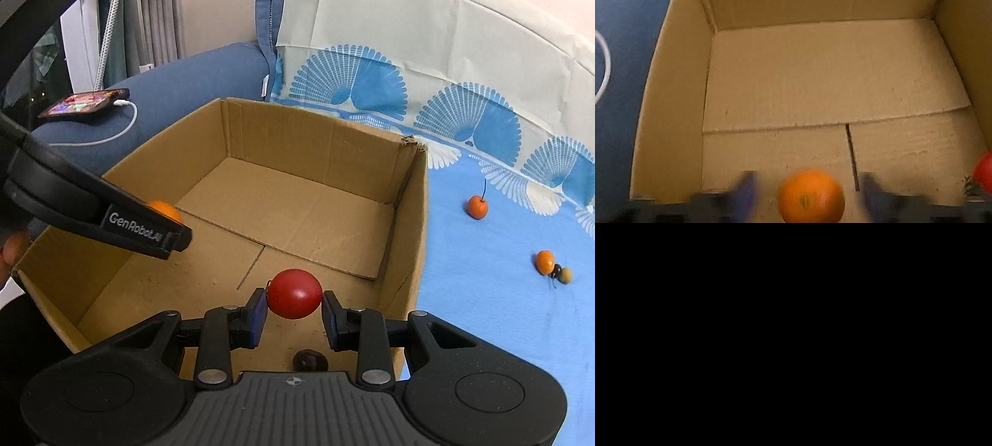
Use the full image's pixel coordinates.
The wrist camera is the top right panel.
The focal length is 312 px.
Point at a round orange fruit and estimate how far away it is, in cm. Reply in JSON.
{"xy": [812, 200], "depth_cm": 12.2}
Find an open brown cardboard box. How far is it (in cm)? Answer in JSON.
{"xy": [819, 75], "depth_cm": 31.3}
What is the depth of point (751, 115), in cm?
28.9
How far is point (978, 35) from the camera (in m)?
0.27
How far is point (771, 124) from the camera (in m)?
0.28
